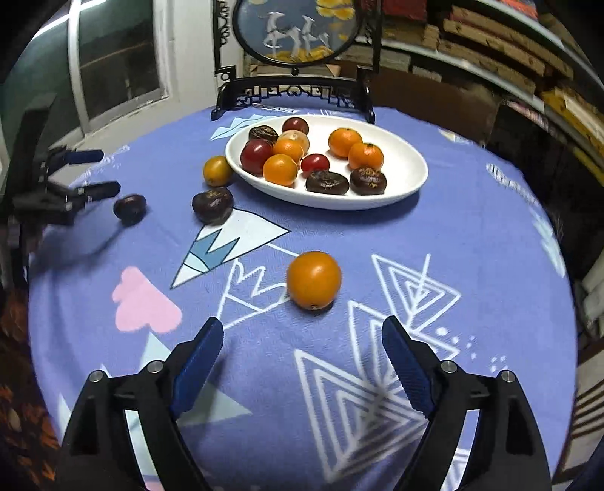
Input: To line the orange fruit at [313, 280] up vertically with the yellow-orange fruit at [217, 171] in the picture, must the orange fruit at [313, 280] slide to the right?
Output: no
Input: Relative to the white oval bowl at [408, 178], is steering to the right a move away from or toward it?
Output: toward
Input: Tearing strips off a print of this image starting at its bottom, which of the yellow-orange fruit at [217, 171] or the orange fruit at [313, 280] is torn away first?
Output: the orange fruit
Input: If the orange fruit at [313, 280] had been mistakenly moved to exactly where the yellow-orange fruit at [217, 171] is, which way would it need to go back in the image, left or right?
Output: right
